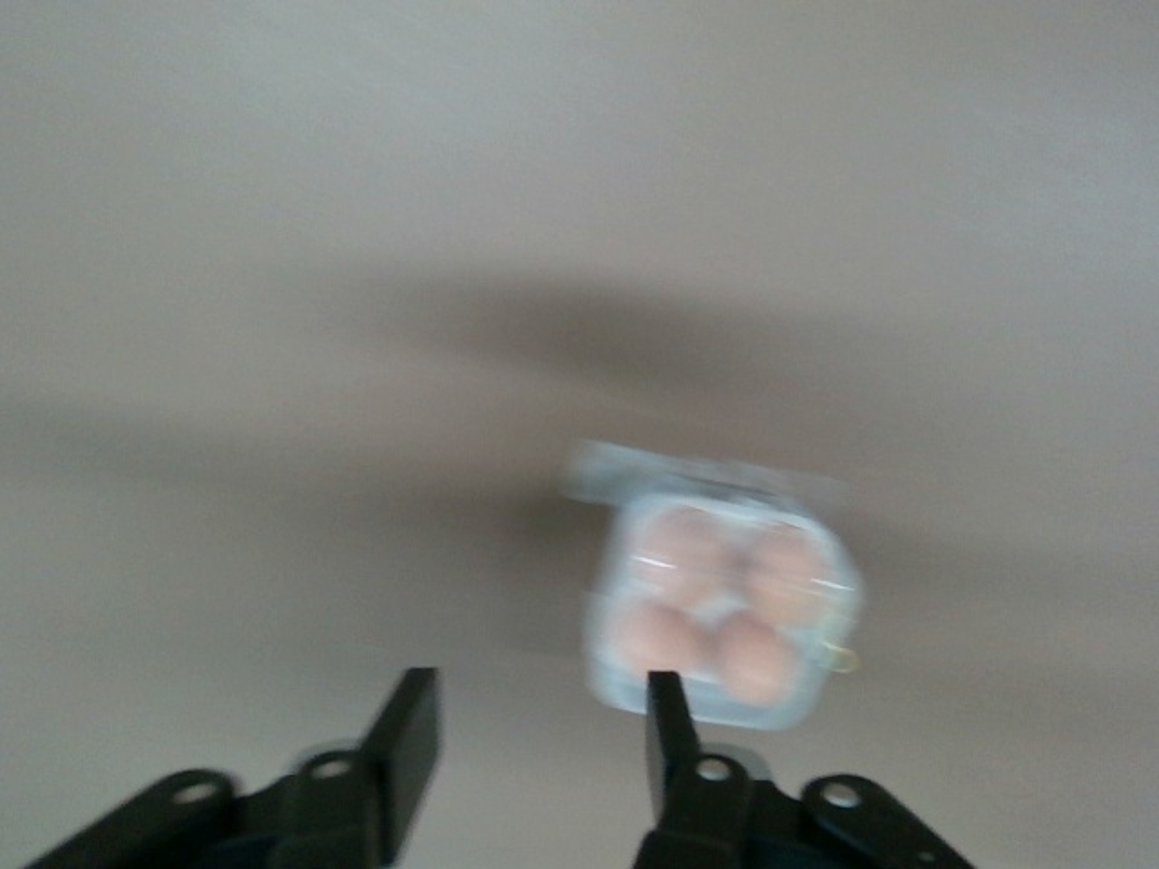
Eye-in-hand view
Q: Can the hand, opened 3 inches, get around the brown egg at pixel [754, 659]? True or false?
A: true
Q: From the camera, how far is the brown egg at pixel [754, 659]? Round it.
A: 13 inches
